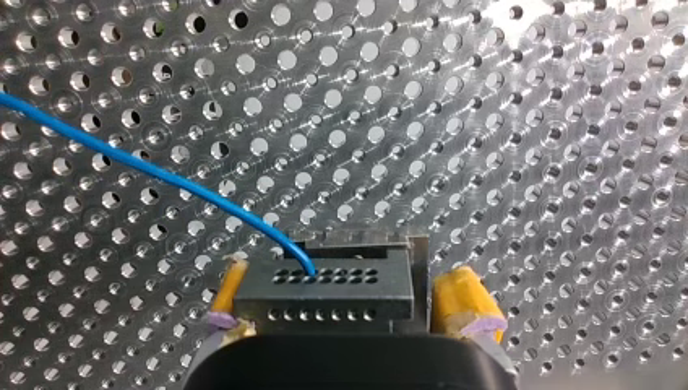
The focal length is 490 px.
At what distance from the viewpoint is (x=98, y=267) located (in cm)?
26.6

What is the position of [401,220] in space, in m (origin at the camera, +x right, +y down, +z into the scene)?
(0.030, 0.006, 0.264)

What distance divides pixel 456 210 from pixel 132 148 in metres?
0.17

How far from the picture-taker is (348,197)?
25.8cm

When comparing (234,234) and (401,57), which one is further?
(234,234)

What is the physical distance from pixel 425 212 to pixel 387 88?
68 mm

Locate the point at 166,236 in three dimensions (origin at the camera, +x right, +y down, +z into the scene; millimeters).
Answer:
(-96, 15, 262)

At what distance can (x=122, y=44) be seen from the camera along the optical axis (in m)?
0.23

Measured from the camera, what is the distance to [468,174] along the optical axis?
0.26m

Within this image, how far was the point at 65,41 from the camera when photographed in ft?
0.76

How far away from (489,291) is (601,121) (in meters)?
0.11

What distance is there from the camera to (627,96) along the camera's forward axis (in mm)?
247

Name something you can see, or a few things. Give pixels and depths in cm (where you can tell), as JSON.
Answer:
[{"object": "blue cable", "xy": [146, 166]}, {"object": "perforated tabletop", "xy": [526, 122], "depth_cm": 24.9}]

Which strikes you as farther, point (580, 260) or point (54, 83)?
point (580, 260)

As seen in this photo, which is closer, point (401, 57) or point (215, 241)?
point (401, 57)

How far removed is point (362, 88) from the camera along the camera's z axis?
9.51 inches

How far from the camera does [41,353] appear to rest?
281 millimetres

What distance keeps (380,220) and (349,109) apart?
0.06 metres
